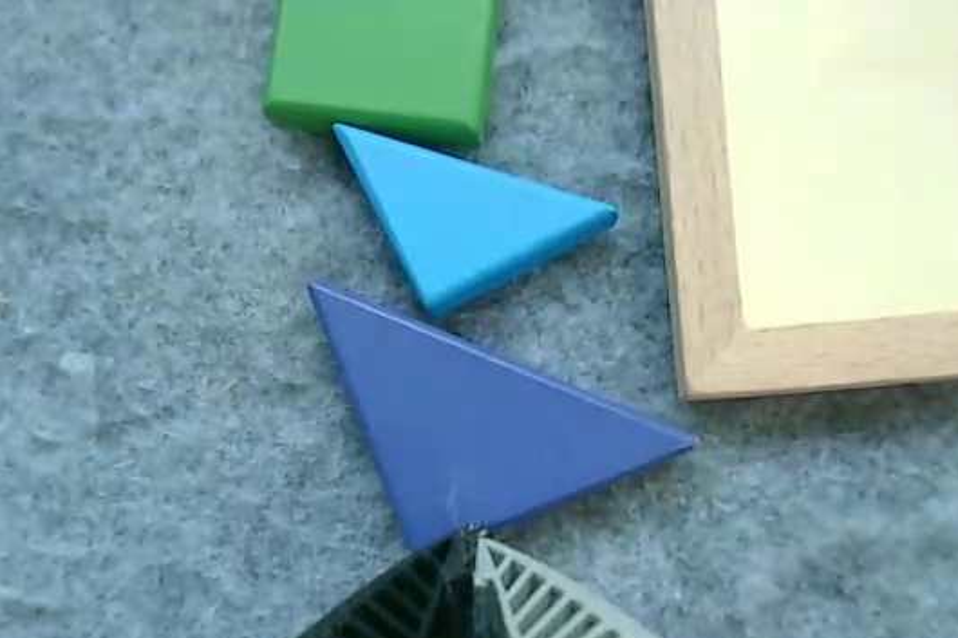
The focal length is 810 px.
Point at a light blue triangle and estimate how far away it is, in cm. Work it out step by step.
Location: (465, 228)
Opposite edges: (431, 315), (478, 165)
Size in pixels = sqrt((478 - 431)^2 + (315 - 165)^2) = 157 px
Real size: about 2.5 cm
Distance = focal length * real size / size in pixels = 810 * 2.5 / 157 = 12.9 cm
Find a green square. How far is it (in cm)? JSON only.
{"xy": [385, 64], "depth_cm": 12.9}
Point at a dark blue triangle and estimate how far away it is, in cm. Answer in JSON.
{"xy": [472, 423], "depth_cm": 12.4}
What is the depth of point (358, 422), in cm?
12.7
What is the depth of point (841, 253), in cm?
12.9
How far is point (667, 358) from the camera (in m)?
0.132
